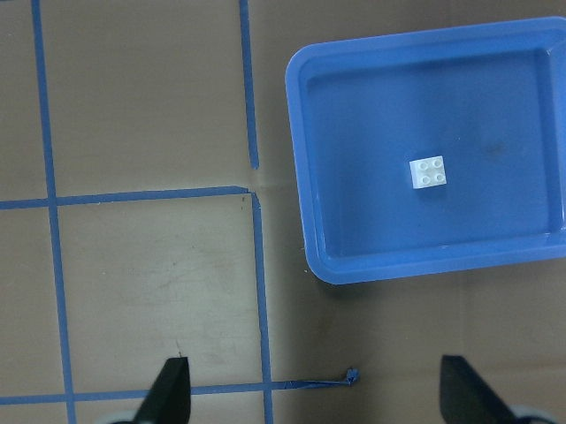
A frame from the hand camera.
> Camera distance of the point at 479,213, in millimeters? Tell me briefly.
The range from the camera to the point at 479,213 is 487 mm.
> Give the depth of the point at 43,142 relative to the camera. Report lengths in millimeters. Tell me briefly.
The distance from the camera to the point at 43,142 is 483 mm.
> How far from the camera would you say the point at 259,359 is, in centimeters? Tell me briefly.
The depth of the point at 259,359 is 49.7 cm.
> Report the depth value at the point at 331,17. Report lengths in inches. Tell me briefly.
From where the picture was taken, the point at 331,17 is about 18.7 in away.
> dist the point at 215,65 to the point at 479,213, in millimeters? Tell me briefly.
Going straight from the point at 215,65 to the point at 479,213 covers 358 mm.
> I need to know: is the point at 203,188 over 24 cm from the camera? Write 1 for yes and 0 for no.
1
